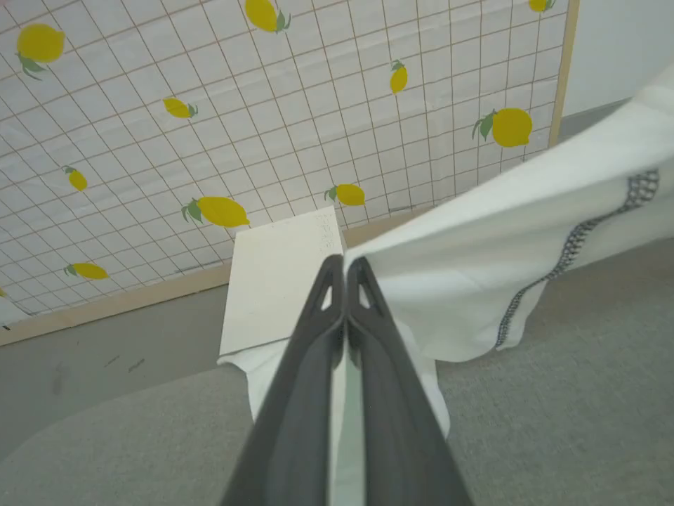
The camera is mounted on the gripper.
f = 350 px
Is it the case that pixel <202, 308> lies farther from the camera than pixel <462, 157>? Yes.
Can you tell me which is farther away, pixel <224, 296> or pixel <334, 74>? pixel <224, 296>
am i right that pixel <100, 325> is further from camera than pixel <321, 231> Yes.
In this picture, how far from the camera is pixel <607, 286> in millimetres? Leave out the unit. 233
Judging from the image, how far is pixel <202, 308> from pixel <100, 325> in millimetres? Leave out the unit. 302
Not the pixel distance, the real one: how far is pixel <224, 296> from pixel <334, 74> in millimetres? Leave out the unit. 557
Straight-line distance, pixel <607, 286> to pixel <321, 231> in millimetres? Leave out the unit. 504
